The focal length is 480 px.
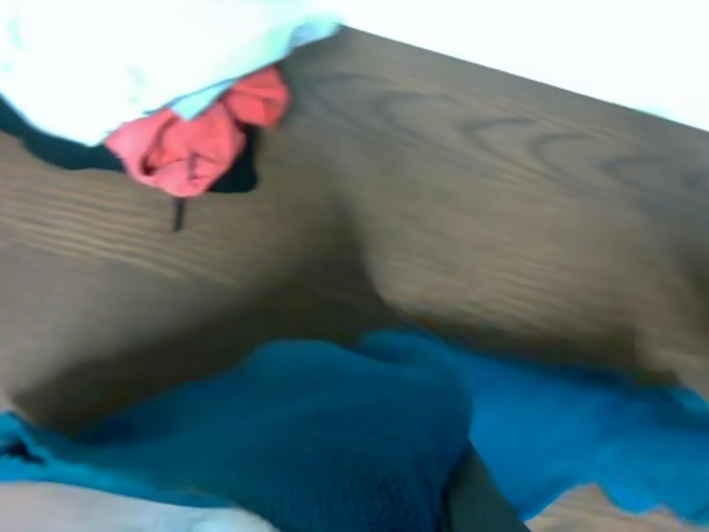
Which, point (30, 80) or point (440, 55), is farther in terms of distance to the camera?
point (440, 55)

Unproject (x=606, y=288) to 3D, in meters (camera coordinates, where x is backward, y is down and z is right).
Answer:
(-0.546, 0.027, 0.302)

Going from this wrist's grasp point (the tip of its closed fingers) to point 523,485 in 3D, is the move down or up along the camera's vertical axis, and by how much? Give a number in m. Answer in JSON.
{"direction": "down", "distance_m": 0.171}

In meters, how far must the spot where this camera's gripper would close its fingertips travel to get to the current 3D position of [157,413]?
0.37

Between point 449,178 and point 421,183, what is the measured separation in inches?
1.42

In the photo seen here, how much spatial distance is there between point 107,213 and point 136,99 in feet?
0.52

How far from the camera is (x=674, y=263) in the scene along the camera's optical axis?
0.57 metres

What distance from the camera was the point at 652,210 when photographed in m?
0.59

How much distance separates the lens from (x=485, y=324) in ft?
1.68

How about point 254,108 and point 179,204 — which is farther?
point 179,204

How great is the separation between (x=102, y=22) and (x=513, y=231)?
0.43 metres

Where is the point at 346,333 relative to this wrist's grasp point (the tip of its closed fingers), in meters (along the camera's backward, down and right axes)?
(-0.395, 0.034, -0.016)

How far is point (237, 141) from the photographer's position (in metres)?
0.43

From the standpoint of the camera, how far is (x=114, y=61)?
1.209 ft

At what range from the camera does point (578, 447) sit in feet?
1.42

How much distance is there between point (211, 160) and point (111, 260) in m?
0.15

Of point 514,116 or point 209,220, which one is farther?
point 514,116

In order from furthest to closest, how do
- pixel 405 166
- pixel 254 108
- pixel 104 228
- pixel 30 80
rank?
pixel 405 166 > pixel 104 228 > pixel 254 108 > pixel 30 80

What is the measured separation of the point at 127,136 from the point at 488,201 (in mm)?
372

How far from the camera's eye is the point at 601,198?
0.58 m

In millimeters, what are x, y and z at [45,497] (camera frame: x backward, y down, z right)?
(-418, 190, -253)

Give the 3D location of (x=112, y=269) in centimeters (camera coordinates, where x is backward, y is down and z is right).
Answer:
(-47.6, 0.4, -22.6)

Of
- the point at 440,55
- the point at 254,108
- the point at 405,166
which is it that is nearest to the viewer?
the point at 254,108

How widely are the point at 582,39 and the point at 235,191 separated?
0.44 metres

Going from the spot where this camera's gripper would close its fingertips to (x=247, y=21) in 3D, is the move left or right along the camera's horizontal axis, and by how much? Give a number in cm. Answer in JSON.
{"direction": "left", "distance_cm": 9.3}

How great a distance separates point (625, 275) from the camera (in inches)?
21.81

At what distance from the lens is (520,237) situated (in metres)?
0.55
